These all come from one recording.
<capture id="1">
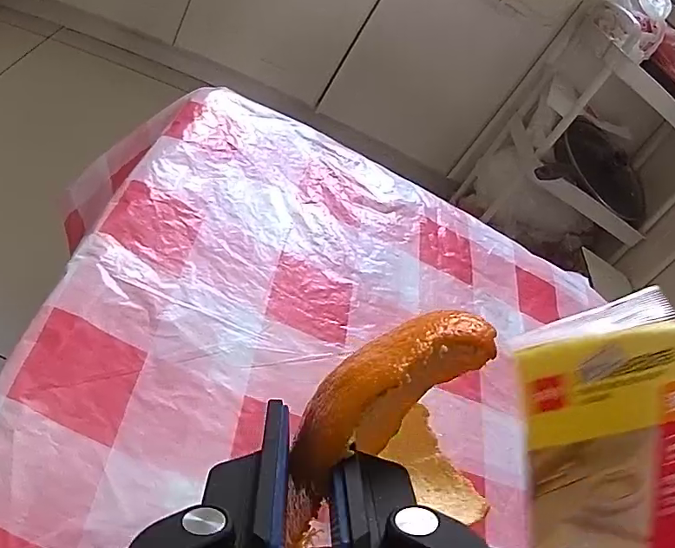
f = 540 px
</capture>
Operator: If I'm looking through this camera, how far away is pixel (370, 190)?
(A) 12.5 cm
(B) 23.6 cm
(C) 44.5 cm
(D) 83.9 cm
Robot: C
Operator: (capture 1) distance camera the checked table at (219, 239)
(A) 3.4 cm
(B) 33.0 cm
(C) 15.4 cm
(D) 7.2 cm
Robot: B
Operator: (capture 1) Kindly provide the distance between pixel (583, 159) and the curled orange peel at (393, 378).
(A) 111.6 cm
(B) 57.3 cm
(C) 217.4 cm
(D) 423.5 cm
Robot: A
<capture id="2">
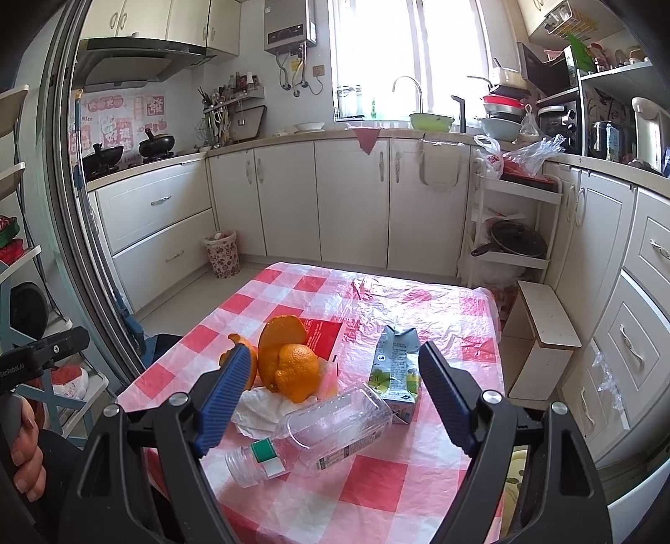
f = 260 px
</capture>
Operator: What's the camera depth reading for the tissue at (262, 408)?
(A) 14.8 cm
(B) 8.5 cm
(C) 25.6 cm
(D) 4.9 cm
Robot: C
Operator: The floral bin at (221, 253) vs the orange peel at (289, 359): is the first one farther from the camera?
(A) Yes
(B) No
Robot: A
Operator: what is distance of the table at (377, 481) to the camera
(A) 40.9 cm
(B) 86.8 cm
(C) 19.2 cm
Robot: C
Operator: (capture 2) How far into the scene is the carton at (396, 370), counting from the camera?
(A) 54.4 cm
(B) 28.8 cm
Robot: B
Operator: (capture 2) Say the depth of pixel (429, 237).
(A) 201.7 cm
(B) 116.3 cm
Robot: B
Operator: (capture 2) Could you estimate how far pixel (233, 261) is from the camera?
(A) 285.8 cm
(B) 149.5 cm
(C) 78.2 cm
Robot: B
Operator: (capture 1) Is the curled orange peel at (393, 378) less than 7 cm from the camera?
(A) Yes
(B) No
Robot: B
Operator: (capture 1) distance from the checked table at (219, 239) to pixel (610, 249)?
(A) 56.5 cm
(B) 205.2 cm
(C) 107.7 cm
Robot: C
